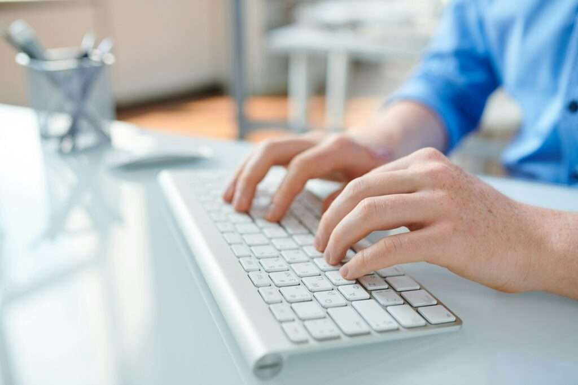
Check whether the width of the pen holder at (x=71, y=100) is under 0.2 m.
Answer:
yes
I want to know how far the pen holder at (x=71, y=100) is from the camera. Measure in m.
Answer:
approx. 0.861 m
